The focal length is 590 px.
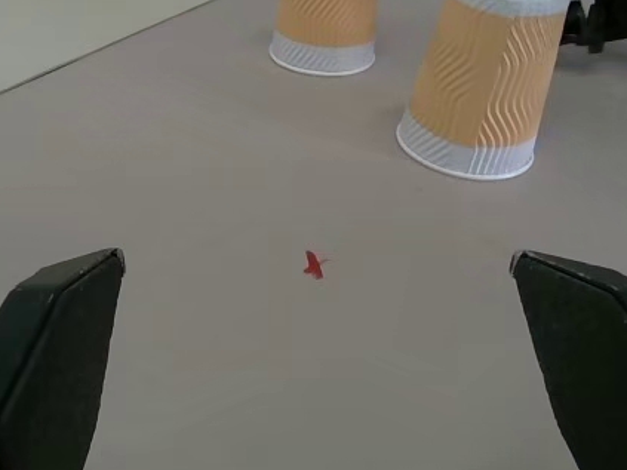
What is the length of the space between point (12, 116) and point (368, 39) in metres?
0.236

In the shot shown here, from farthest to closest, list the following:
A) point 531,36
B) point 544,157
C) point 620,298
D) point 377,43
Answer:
point 377,43, point 544,157, point 531,36, point 620,298

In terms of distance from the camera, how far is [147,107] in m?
0.351

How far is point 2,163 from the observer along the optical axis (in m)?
0.296

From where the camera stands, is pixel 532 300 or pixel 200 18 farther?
pixel 200 18

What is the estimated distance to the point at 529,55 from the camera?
0.281m

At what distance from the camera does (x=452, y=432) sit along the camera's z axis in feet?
0.626

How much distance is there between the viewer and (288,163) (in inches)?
12.33

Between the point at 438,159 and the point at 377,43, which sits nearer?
the point at 438,159

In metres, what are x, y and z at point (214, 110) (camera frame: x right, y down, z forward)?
(-0.061, -0.076, 0.353)

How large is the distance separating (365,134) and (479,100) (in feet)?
0.238

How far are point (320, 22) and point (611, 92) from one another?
199 millimetres

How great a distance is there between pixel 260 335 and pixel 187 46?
0.283 m

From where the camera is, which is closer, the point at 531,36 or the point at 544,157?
the point at 531,36

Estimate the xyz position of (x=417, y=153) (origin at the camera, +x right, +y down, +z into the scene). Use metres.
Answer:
(0.056, -0.045, 0.325)

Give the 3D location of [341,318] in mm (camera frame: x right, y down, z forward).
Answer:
(11, 32, 229)

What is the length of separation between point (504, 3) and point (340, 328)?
0.165 meters

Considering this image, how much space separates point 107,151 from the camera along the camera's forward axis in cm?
31.0

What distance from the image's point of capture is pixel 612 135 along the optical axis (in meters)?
0.358

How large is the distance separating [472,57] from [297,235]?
0.120 metres

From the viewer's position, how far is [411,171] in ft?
1.037

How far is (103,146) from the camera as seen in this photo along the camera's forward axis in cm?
31.5

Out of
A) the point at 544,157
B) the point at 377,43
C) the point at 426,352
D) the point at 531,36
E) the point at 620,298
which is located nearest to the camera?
the point at 620,298
